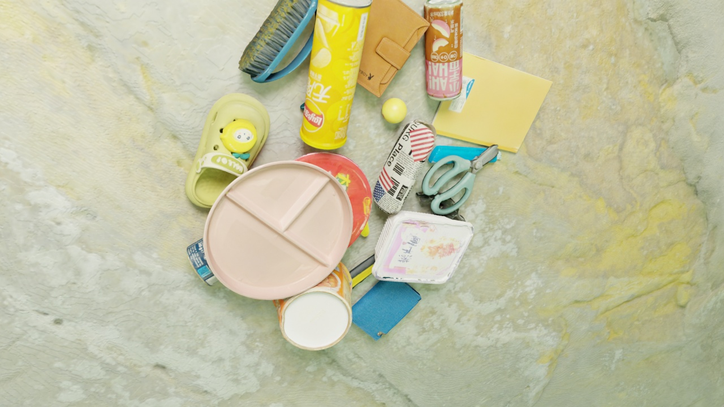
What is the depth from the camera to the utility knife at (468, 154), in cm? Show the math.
Opposite edges: (430, 154), (500, 153)
Actual span across the line of sight ≈ 12.8 cm
Span in pixels = √((500 − 430)² + (154 − 153)²) = 70 px
Focal length ≈ 520 px
Distance = focal length × actual span ÷ span in pixels = 520 × 12.8 ÷ 70 = 95.1 cm
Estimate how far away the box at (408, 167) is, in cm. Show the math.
Opposite edges: (427, 123), (381, 209)
Actual span across the line of sight ≈ 16.3 cm
Span in pixels = √((427 − 381)² + (209 − 123)²) = 98 px
Distance = focal length × actual span ÷ span in pixels = 520 × 16.3 ÷ 98 = 86.5 cm
